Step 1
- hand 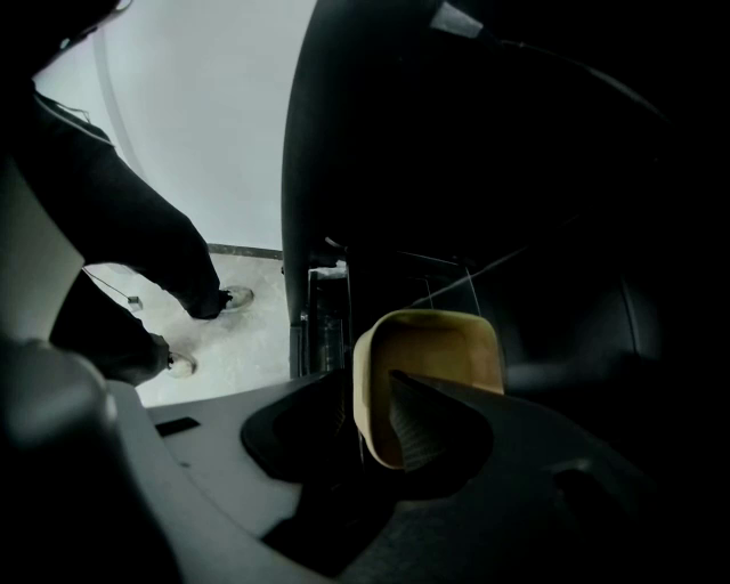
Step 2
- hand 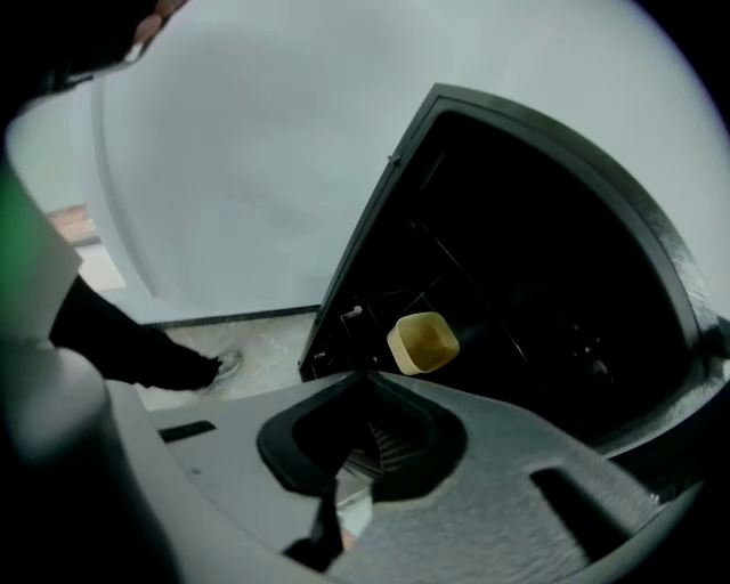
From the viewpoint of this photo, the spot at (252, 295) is 742 mm away.
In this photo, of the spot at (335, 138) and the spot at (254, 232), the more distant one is the spot at (254, 232).
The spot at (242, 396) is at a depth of 630 mm.
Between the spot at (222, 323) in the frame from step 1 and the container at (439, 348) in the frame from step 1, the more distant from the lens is the spot at (222, 323) in the frame from step 1.
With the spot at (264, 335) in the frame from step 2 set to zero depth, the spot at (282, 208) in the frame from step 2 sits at -367 mm.
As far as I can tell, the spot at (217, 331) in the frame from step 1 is 619 mm from the camera.
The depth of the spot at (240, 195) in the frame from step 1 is 461 mm.
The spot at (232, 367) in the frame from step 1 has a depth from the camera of 594 mm.
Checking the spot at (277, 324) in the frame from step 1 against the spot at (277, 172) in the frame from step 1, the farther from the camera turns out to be the spot at (277, 324) in the frame from step 1.
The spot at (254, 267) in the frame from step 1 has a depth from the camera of 787 mm.
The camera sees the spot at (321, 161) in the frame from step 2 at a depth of 434 mm.
